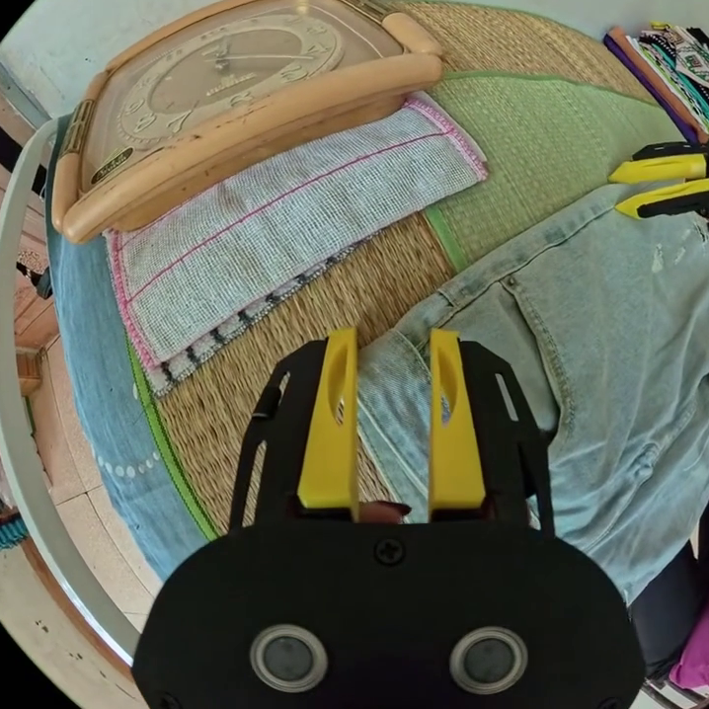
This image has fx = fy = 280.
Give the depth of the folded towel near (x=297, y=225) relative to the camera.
About 235 mm.
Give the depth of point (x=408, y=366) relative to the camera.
About 225 mm.
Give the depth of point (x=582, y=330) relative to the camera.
About 237 mm.
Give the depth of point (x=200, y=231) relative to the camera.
About 230 mm.
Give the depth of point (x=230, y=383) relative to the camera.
About 251 mm.
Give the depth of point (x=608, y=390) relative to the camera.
About 236 mm.
